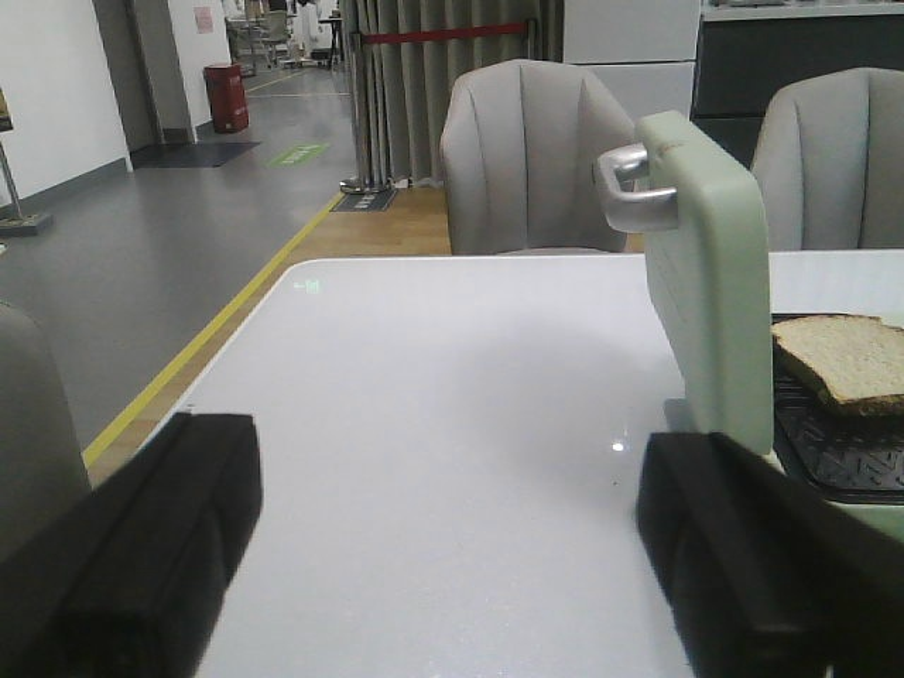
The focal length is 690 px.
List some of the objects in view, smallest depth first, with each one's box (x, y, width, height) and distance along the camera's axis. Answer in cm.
green sandwich maker: [593, 112, 311, 429], 34.6 cm
gray upholstered chair: [0, 302, 90, 259], 76.8 cm
gray upholstered chair: [751, 68, 153, 182], 130.0 cm
gray upholstered chair: [441, 59, 193, 195], 173.3 cm

